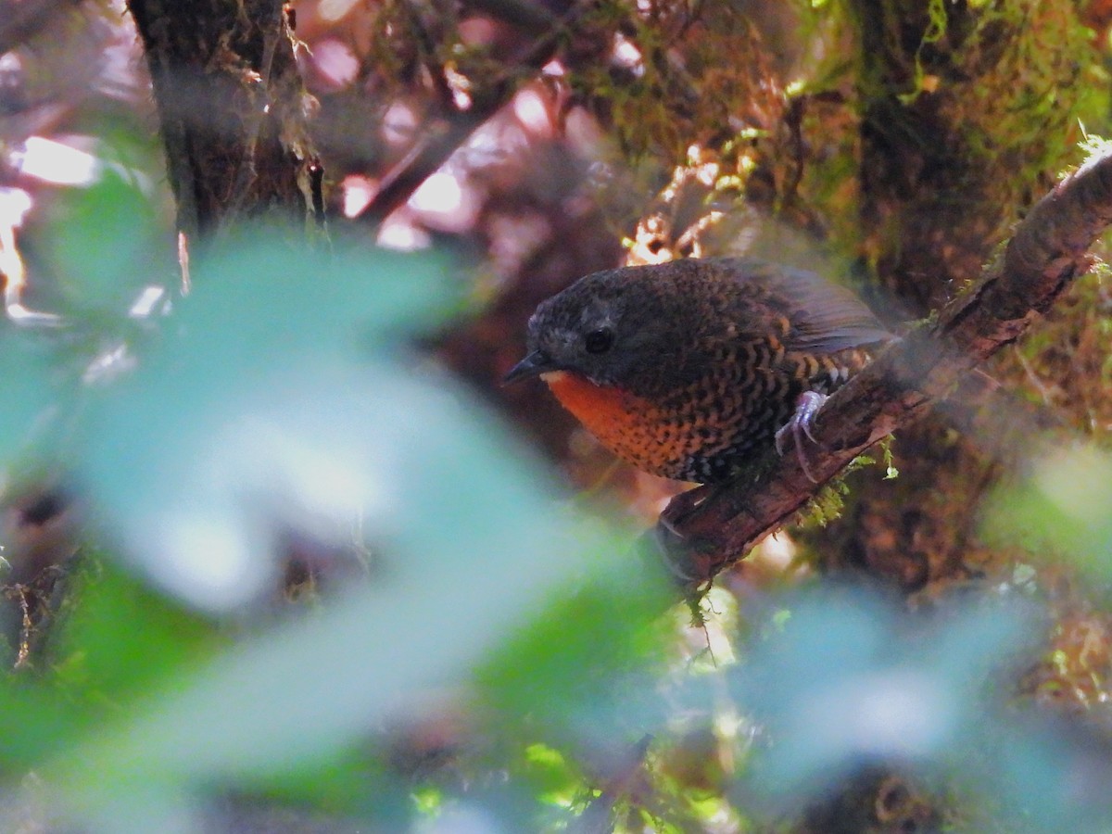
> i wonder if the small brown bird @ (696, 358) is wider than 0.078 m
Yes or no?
no
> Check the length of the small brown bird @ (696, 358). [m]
approximately 0.090 m
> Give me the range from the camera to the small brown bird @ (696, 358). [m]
approximately 0.424 m
